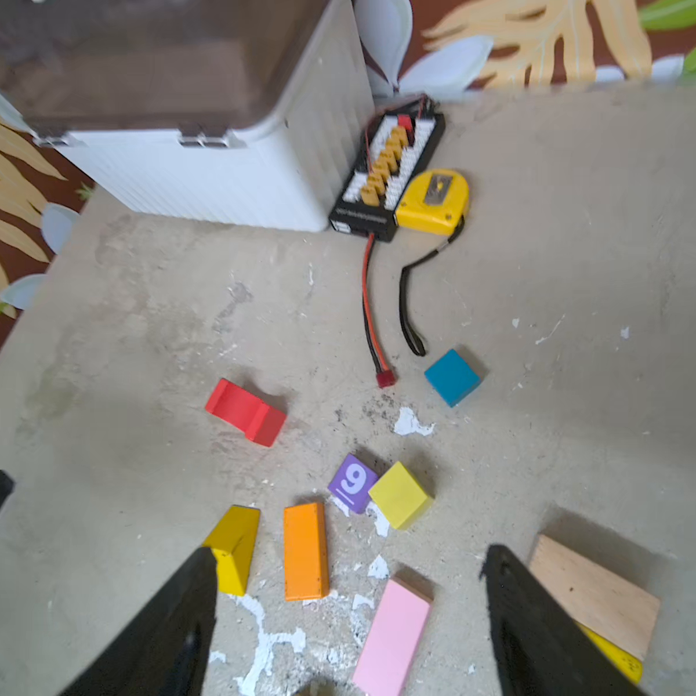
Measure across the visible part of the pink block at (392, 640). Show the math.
Physical span ≈ 2.9 cm
Endpoints: (369, 632), (415, 649)
Span in pixels = √((415 − 369)² + (649 − 632)²) = 49 px
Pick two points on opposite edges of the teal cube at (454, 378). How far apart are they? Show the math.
Physical span ≈ 3.1 cm
Endpoints: (438, 360), (467, 394)
Span in pixels = √((467 − 438)² + (394 − 360)²) = 45 px
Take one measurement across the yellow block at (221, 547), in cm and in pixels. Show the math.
Physical span ≈ 3.7 cm
Endpoints: (203, 544), (252, 553)
Span in pixels = √((252 − 203)² + (553 − 544)²) = 50 px
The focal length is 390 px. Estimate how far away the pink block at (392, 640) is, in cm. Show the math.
Distance from the camera = focal length × physical span ÷ span in pixels = 390 × 2.9 ÷ 49 = 23.1 cm
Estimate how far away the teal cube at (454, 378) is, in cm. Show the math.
Distance from the camera = focal length × physical span ÷ span in pixels = 390 × 3.1 ÷ 45 = 26.9 cm
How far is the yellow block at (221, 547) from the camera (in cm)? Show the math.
Distance from the camera = focal length × physical span ÷ span in pixels = 390 × 3.7 ÷ 50 = 28.9 cm
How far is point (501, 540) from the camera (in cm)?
25.6
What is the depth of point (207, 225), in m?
0.477
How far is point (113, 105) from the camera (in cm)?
32.7
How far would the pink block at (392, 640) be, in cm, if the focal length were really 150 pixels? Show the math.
Distance from the camera = focal length × physical span ÷ span in pixels = 150 × 2.9 ÷ 49 = 8.9 cm
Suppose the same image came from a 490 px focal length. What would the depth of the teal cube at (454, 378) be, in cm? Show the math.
Distance from the camera = focal length × physical span ÷ span in pixels = 490 × 3.1 ÷ 45 = 33.8 cm
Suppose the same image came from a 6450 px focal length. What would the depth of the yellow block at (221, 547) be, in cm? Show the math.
Distance from the camera = focal length × physical span ÷ span in pixels = 6450 × 3.7 ÷ 50 = 477.3 cm
